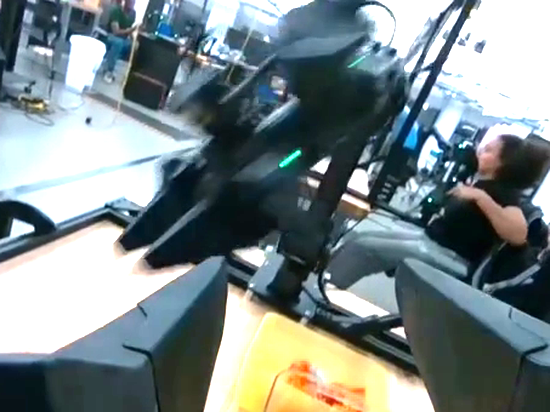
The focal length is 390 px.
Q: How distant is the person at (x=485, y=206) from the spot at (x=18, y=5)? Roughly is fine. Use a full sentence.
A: The distance from the spot at (x=18, y=5) to the person at (x=485, y=206) is 419 centimetres.
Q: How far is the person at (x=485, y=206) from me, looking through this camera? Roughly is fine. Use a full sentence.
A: From the viewpoint of this photo, the person at (x=485, y=206) is 198 centimetres away.
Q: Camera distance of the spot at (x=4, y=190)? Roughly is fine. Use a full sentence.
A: The depth of the spot at (x=4, y=190) is 238 centimetres.
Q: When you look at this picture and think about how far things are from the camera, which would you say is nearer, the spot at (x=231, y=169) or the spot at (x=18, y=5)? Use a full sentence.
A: Of the spot at (x=18, y=5) and the spot at (x=231, y=169), the one nearer the lens is the spot at (x=231, y=169).
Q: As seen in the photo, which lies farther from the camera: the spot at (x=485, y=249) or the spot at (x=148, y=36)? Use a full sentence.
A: Of the spot at (x=485, y=249) and the spot at (x=148, y=36), the more distant from the viewpoint is the spot at (x=148, y=36).
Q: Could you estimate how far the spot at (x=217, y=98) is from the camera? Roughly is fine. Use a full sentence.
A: The spot at (x=217, y=98) sits 27 centimetres from the camera.
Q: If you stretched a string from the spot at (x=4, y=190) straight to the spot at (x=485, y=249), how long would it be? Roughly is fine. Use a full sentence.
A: The direct distance between the spot at (x=4, y=190) and the spot at (x=485, y=249) works out to 279 centimetres.
